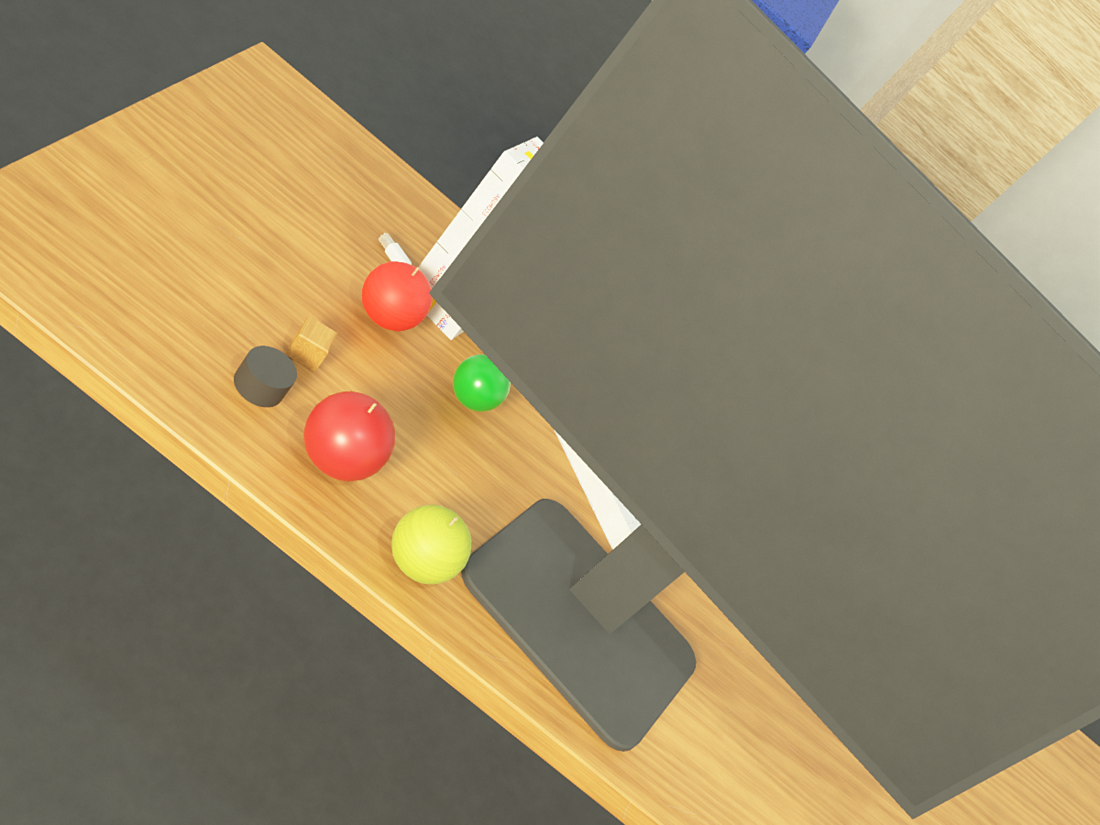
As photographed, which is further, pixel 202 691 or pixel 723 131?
pixel 202 691

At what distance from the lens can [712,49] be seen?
0.87 m

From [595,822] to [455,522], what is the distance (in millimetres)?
1029

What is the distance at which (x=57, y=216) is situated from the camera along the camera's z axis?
1.05 metres

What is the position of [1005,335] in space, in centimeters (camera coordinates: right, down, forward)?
(31.3, -5.3, 83.8)

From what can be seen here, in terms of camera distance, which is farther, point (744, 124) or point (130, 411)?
point (130, 411)

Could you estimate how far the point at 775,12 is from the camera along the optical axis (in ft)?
7.87

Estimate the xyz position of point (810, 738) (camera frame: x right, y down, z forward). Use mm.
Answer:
(258, 322, 1205)

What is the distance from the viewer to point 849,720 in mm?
1008

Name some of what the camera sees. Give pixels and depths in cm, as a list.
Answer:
- monitor [788,414]: 94.0 cm
- ball [479,384]: 117.4 cm

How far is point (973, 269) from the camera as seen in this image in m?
0.83

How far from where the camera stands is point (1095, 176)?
12.008 feet

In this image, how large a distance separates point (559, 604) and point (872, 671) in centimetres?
28.1

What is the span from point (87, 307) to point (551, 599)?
47.1cm

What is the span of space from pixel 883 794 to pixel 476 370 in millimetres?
585

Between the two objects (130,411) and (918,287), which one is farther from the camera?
(130,411)

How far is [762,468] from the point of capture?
38.09 inches

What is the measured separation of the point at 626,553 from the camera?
1075 millimetres
